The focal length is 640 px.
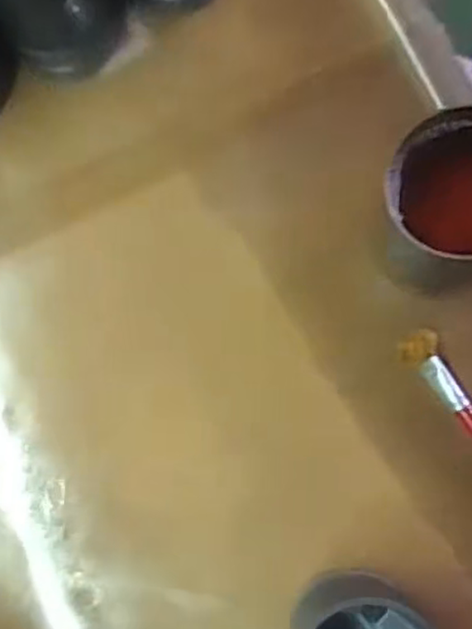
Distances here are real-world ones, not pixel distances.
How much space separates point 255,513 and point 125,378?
0.481 ft

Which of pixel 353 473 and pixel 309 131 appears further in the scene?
pixel 309 131

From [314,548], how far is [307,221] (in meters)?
0.25

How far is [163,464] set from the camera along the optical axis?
1.585ft

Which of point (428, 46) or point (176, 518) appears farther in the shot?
point (428, 46)

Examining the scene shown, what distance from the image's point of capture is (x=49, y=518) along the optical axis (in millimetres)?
473

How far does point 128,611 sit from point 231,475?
13.4cm

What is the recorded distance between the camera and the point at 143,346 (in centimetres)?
49.6

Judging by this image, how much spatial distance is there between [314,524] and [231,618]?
9.7 cm

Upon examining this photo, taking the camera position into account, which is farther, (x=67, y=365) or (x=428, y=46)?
(x=428, y=46)

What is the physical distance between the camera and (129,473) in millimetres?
482

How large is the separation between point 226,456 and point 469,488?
183 mm

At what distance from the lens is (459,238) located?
0.48 m

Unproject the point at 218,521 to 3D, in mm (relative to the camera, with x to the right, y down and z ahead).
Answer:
(-13, 161, 474)

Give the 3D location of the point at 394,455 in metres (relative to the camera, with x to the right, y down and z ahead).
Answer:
(0.120, 0.108, 0.479)

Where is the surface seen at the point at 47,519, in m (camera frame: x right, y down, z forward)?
(-0.149, 0.161, 0.473)

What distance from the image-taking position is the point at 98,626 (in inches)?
17.82

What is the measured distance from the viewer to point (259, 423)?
487 millimetres

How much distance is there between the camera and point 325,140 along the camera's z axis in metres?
0.53

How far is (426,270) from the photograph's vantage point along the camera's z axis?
49.0 centimetres

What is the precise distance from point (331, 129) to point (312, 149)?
20mm
